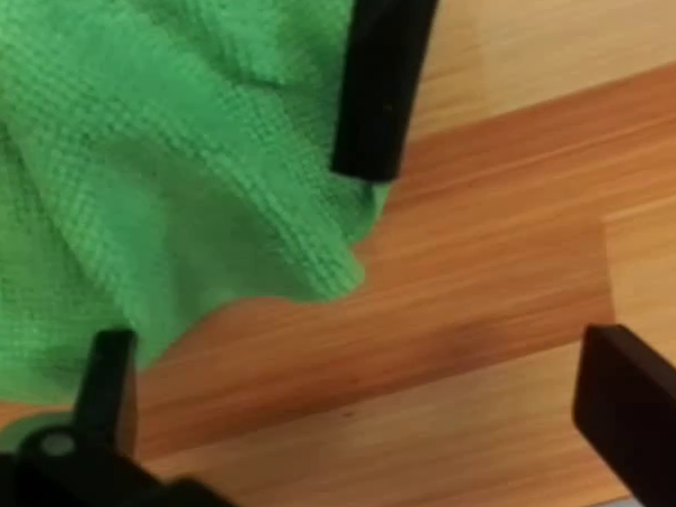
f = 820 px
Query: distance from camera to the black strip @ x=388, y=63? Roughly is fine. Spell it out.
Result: Six inches.
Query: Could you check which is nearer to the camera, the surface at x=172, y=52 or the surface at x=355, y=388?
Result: The surface at x=172, y=52.
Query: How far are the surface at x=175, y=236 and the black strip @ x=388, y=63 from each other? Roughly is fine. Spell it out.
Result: Two inches.
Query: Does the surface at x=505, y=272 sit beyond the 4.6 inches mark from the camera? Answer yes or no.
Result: Yes.
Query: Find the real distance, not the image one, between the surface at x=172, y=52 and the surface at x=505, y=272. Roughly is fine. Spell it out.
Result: Four inches.
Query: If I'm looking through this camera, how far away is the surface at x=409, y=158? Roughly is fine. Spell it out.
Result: Seven inches.
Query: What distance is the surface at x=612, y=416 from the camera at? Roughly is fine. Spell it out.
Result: Six inches.
